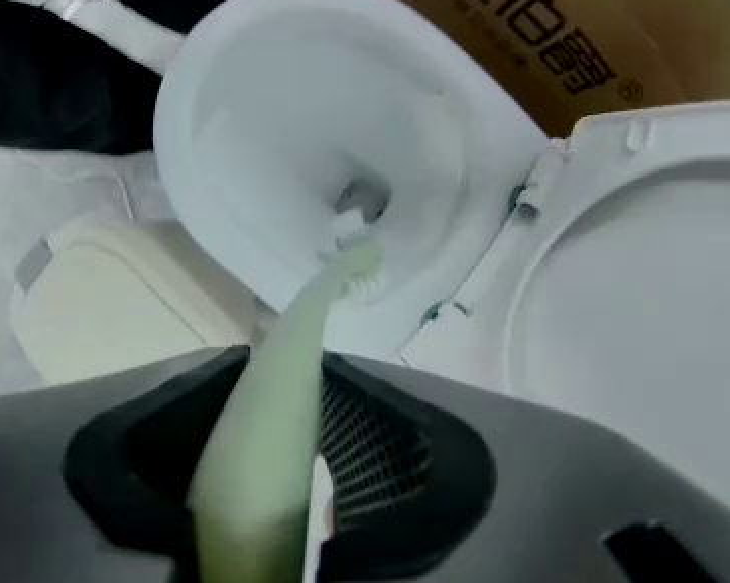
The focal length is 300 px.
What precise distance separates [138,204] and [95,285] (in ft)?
1.37

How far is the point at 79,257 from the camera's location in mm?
218

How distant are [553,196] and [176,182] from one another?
14.79 inches

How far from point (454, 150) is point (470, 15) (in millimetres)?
195

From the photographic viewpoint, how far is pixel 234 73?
0.26 metres

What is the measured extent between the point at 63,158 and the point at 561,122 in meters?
1.01

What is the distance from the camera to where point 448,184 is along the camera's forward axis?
378 mm

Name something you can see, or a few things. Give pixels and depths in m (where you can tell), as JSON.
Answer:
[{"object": "toilet bowl", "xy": [249, 136], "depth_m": 0.326}, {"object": "pale green toilet brush", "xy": [285, 376]}]

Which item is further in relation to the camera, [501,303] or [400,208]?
[400,208]

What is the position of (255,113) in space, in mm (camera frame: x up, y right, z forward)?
(220, -132, 318)

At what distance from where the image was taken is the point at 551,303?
9.56 inches

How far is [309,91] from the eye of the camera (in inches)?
13.50

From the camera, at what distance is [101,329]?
24.1cm

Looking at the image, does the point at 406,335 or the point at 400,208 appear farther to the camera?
the point at 400,208

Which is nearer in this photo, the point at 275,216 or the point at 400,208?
the point at 275,216

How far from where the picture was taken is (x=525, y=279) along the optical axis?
26.5 cm

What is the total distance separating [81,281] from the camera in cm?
22.4

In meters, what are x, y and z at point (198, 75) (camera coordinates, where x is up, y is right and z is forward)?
(0.211, -0.160, 0.219)
